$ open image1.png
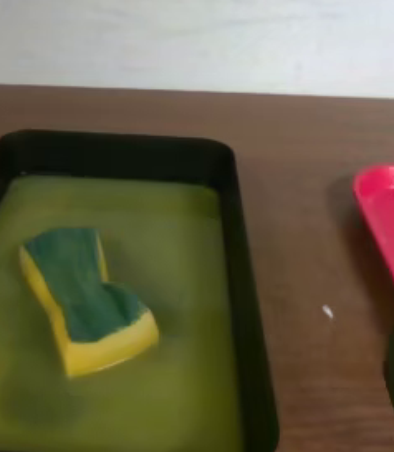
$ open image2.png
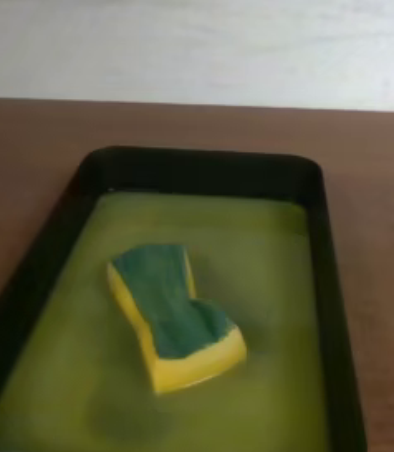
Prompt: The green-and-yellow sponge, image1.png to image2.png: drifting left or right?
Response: Right

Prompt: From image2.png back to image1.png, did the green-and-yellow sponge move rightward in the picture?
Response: No

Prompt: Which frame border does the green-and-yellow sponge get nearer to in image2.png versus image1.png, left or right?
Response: Right

